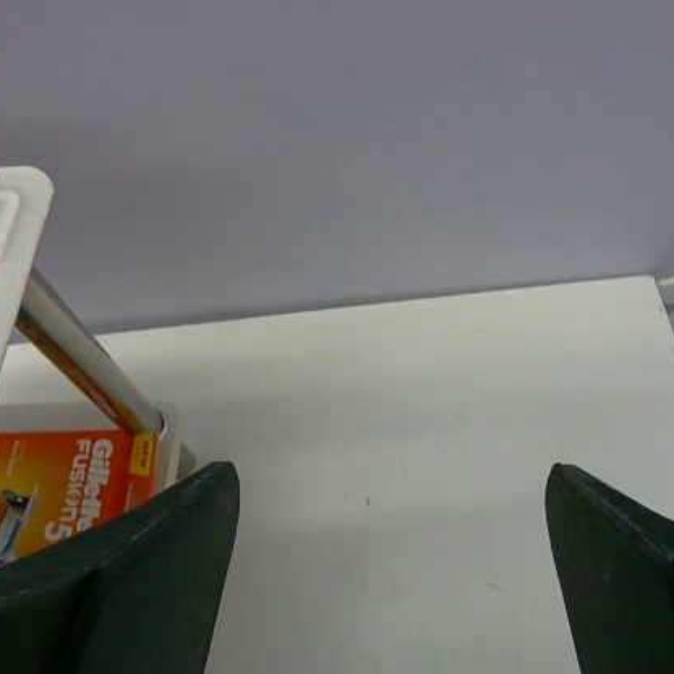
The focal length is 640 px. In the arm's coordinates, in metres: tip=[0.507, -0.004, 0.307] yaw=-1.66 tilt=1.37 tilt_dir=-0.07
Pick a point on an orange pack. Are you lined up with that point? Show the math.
Orange pack: at (23, 494)
Going straight down, the gripper lands at: (419, 638)
Gap right in the image ≈ -0.235 m
Gap up in the image ≈ 0.070 m
Image right, in the arm's axes = (cos(yaw), sin(yaw)) = (cos(-1.66), sin(-1.66)) = (-0.089, -0.996)
Image up, in the arm's axes = (-sin(yaw), cos(yaw)) = (0.996, -0.089)
Move = gap right * image right + gap up * image up = -0.235 * (-0.089, -0.996) + 0.070 * (0.996, -0.089) = (0.091, 0.228) m
Goal = tip + move = (0.507, -0.004) + (0.091, 0.228) = (0.598, 0.224) m
Length of the move = sqrt(0.091^2 + 0.228^2) = 0.245 m
Lined up (within 0.02 m)? 0.245 >= 0.02, so no
